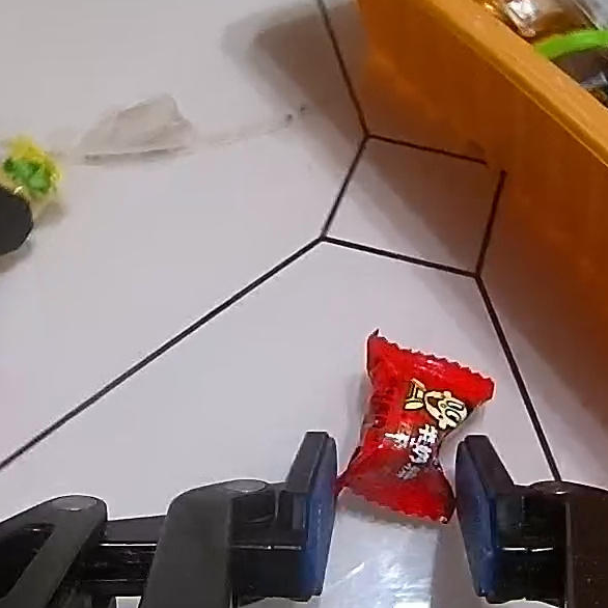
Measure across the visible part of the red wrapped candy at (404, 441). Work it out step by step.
True span ≈ 3.5 cm
Edges: (381, 508), (434, 356)
Span in the image = sqrt((434 - 381)^2 + (508 - 356)^2) = 161 px
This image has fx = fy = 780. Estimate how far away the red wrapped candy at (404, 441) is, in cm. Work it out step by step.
Depth = focal length * true span / span in the image = 780 * 3.5 / 161 = 17.0 cm
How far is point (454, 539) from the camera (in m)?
0.164
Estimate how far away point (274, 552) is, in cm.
8.8
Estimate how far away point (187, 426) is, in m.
0.177
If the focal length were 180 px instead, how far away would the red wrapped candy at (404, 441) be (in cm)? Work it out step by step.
Depth = focal length * true span / span in the image = 180 * 3.5 / 161 = 3.9 cm
